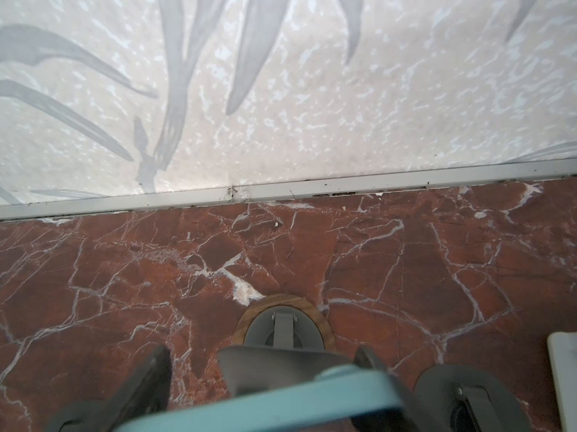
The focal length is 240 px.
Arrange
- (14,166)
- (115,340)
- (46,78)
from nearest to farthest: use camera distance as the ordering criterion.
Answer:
(46,78) → (115,340) → (14,166)

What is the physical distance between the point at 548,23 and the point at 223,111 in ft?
0.875

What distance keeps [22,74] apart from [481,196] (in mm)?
466

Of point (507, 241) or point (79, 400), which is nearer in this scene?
point (79, 400)

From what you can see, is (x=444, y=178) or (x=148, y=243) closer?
(x=148, y=243)

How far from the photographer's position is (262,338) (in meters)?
0.217

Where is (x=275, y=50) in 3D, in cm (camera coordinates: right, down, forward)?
(-1.2, -12.6, 20.0)

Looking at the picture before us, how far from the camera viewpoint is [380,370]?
0.072 m

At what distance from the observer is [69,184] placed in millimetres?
295

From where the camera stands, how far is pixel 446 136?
303 millimetres

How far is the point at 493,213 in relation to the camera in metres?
0.293

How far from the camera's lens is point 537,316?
0.247 m

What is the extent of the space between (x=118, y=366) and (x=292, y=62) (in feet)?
0.993

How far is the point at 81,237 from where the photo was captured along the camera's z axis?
26.9 cm

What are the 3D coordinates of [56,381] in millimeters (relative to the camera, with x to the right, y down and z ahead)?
(-219, 147, 203)

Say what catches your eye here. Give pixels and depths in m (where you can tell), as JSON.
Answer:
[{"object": "wooden-based phone stand", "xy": [283, 328]}, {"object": "teal-edged phone", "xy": [269, 408], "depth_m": 0.054}]

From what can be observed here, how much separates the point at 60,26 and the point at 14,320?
0.274m

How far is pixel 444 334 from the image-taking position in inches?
9.30
